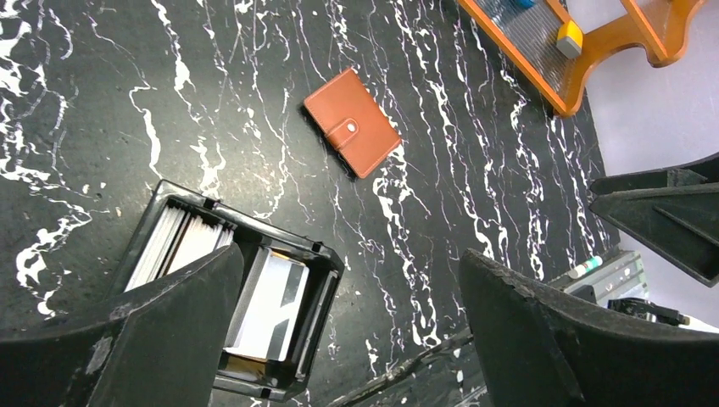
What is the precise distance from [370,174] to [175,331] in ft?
1.132

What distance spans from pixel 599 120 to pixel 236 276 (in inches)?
31.70

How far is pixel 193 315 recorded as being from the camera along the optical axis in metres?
0.106

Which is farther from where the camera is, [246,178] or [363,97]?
[363,97]

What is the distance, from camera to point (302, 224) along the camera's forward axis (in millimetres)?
377

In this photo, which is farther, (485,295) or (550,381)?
(485,295)

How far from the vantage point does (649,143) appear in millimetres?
658

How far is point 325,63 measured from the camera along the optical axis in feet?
1.347

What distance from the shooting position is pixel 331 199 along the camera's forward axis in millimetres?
397

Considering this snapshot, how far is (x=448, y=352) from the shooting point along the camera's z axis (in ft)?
1.504

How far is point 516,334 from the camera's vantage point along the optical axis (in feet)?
0.314

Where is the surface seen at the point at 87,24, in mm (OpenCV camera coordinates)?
(-220, -151, 300)

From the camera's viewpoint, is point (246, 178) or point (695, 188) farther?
point (246, 178)

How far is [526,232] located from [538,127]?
183mm

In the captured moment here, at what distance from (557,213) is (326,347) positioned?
1.492ft

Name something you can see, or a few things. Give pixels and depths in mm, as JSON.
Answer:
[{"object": "black tray", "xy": [320, 292], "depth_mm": 337}, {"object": "credit cards", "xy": [268, 306], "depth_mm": 321}]

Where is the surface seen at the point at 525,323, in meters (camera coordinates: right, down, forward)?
(0.043, 0.029, 0.091)

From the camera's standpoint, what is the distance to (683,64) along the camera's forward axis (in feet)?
1.970
